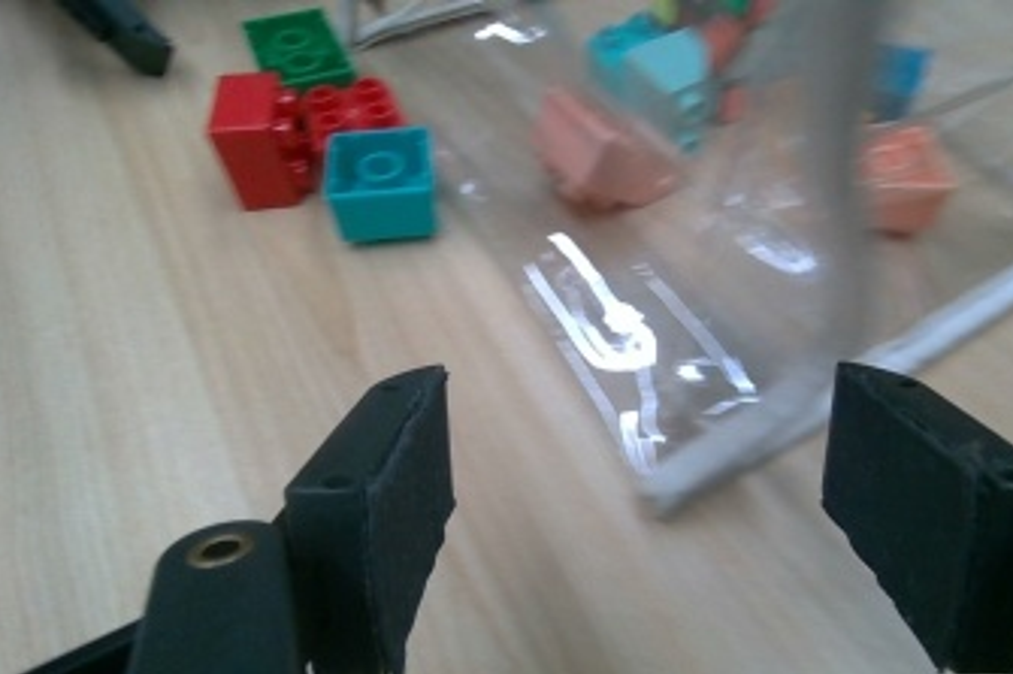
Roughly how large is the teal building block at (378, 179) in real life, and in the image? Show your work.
True span ≈ 3.7 cm
Opposite edges: (374, 130), (384, 241)
Span in pixels = √((384 − 374)² + (241 − 130)²) = 111 px
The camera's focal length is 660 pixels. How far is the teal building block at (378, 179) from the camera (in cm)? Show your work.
Distance = focal length × true span ÷ span in pixels = 660 × 3.7 ÷ 111 = 22.0 cm
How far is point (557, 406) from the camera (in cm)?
18.6
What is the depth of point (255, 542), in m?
0.07
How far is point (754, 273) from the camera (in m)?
0.22
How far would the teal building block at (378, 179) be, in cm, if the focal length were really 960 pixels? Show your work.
Distance = focal length × true span ÷ span in pixels = 960 × 3.7 ÷ 111 = 32.0 cm
